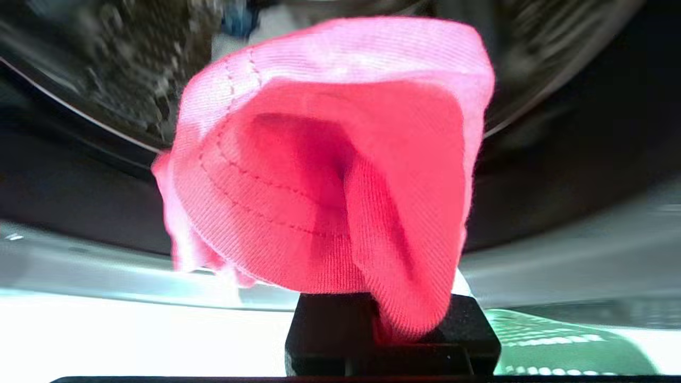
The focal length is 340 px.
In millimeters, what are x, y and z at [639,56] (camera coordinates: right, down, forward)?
(165, -75, 189)

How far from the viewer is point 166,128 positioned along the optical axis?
0.331 m

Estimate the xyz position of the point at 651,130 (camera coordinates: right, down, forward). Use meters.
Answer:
(0.176, -0.035, 0.193)

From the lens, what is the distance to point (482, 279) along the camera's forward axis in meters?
0.337

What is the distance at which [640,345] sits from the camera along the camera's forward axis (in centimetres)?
40.7

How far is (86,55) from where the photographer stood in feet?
0.913

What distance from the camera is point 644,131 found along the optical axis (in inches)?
7.72

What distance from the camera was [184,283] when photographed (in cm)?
37.1

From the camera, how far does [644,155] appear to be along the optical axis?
0.651 ft

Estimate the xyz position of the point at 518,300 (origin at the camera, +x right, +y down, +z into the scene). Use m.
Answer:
(0.169, 0.104, 0.328)

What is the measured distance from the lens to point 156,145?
0.325 meters

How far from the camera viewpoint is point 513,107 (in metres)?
0.269
